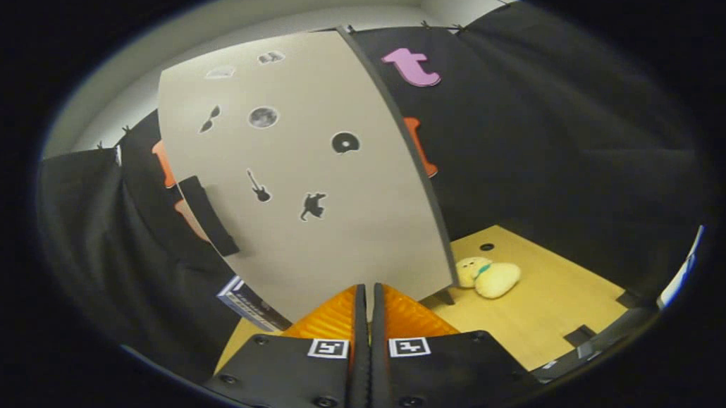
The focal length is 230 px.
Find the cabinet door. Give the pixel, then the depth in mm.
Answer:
(308, 180), 314 mm

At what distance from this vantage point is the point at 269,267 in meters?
0.326

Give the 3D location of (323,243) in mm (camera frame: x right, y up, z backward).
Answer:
(-60, -68, -338)

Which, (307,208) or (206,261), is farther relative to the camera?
(206,261)

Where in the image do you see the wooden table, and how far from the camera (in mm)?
(548, 306), 360 mm

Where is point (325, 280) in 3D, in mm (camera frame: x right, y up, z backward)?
(-63, -144, -356)

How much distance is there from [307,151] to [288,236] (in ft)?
0.463

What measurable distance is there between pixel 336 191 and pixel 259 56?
27.7 centimetres

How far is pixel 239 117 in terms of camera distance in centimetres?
26.3

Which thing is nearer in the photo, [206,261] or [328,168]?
[328,168]

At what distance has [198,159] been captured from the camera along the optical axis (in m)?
0.256

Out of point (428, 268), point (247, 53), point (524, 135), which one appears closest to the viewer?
point (247, 53)

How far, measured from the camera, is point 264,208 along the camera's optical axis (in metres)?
0.303

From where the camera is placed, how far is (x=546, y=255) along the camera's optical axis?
1.764 ft

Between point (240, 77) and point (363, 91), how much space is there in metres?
0.190

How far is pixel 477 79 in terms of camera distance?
31.00 inches

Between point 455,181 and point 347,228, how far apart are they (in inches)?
26.67

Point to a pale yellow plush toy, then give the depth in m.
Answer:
[488,277], 0.474 m

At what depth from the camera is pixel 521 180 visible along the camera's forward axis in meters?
0.873

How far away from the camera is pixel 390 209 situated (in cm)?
35.1
